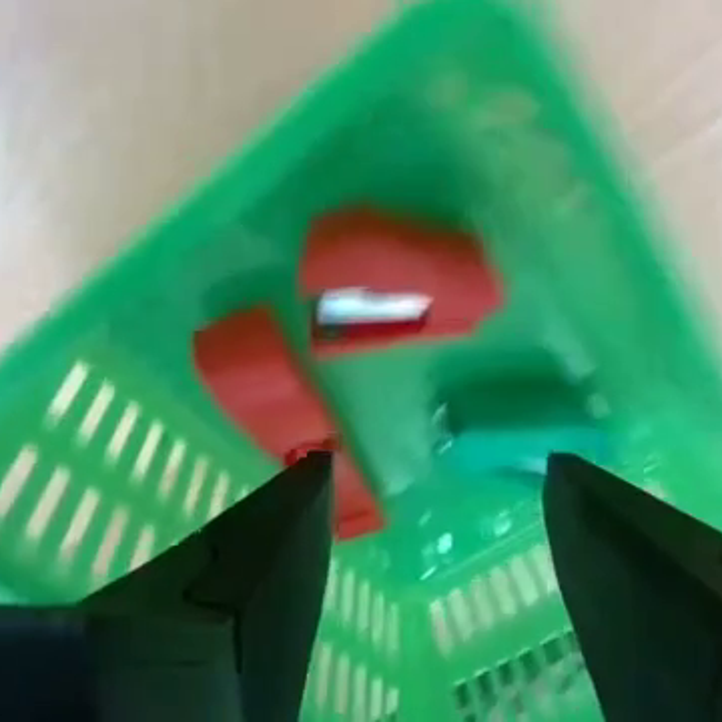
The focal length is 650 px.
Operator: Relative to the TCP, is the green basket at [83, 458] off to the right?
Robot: No
